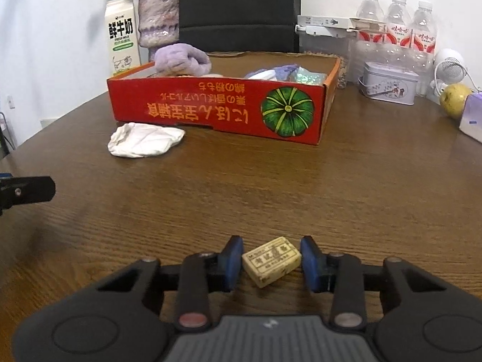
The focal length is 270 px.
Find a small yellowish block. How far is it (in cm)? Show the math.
Pixel: (277, 258)
Opposite edges: (263, 244), (280, 277)
Size in pixels = sqrt((280 - 263)^2 + (277 - 244)^2) = 37 px
Actual size ≈ 2.1 cm
Distance = focal length * actual size / size in pixels = 270 * 2.1 / 37 = 15.3 cm
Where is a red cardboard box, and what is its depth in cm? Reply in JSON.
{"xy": [289, 111], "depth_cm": 27.8}
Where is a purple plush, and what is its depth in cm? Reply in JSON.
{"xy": [177, 58], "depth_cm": 31.5}
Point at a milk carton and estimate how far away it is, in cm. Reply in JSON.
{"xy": [123, 55], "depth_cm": 49.8}
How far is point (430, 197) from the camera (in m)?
0.22
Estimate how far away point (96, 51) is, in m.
0.66
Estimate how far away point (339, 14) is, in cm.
49.8
